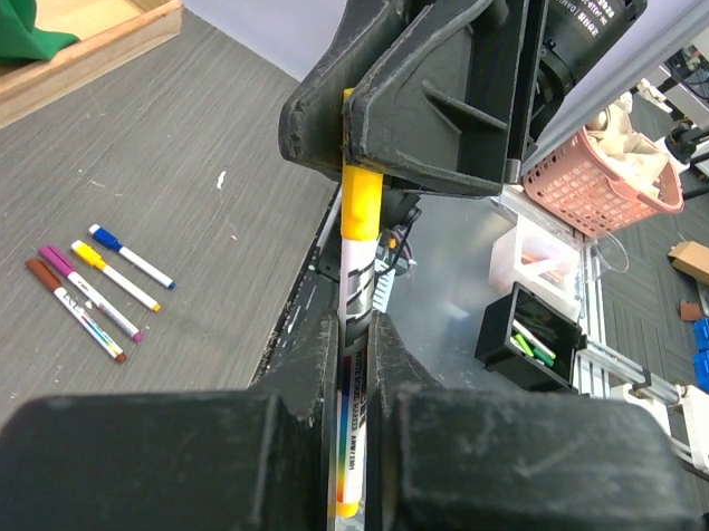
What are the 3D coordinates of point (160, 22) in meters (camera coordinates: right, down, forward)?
(-0.282, -0.352, 0.630)

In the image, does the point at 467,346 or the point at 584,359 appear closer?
the point at 467,346

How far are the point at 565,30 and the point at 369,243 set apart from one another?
0.555ft

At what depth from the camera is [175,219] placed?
54.8 centimetres

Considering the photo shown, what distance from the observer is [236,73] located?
0.71 m

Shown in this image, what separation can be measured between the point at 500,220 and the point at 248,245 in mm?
521

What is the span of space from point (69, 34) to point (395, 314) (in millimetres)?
570

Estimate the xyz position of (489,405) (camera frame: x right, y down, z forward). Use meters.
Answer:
(0.011, 0.011, 0.034)

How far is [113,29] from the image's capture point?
1.861ft

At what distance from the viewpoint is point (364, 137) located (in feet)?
0.35

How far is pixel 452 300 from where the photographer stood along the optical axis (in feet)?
2.32

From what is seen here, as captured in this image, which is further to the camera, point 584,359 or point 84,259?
point 584,359

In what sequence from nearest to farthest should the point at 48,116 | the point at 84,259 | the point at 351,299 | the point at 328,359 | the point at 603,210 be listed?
the point at 328,359 < the point at 351,299 < the point at 84,259 < the point at 48,116 < the point at 603,210

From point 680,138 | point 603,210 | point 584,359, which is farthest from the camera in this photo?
point 680,138

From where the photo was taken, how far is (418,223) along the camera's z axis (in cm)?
74.9

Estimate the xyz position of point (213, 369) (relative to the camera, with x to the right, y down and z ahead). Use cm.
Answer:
(-15.8, 11.7, 48.9)

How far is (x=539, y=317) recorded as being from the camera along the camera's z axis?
0.71 meters

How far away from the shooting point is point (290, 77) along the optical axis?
76.7cm

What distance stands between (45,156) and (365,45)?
1.702ft

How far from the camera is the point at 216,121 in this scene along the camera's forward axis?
2.121 feet

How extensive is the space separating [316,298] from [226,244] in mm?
137

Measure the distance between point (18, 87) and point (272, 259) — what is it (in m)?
0.34

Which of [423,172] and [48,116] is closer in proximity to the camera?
[423,172]
